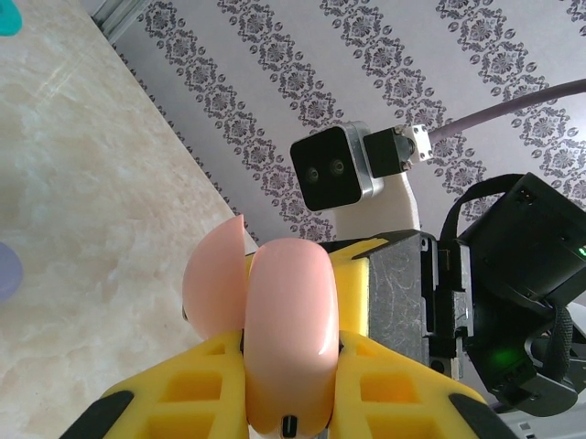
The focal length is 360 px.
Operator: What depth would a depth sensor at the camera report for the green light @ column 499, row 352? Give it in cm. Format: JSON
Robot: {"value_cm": 22.9}
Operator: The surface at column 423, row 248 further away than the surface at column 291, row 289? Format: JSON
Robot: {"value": true}
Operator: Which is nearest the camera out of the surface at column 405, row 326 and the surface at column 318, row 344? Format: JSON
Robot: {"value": "surface at column 318, row 344"}
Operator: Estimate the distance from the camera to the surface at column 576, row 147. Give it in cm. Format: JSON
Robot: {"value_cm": 55.0}
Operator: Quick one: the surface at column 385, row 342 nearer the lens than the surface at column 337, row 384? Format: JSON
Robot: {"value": false}
